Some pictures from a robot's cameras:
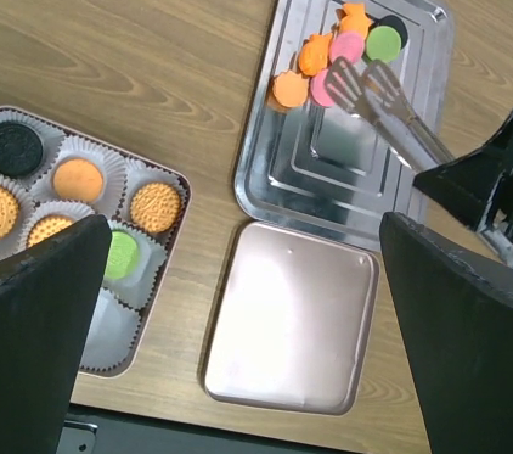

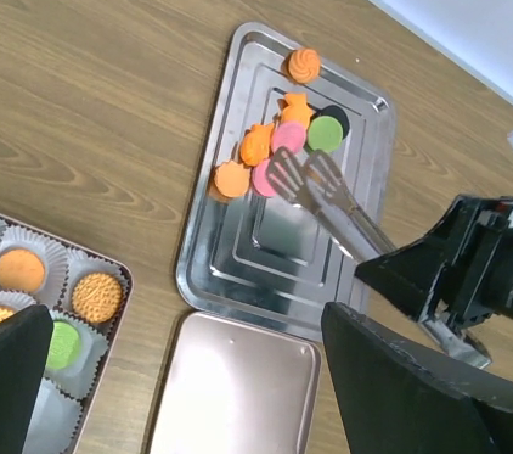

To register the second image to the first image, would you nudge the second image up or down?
up

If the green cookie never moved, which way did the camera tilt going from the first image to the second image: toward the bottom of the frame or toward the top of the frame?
toward the top of the frame

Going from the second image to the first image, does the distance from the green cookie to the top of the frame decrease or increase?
decrease

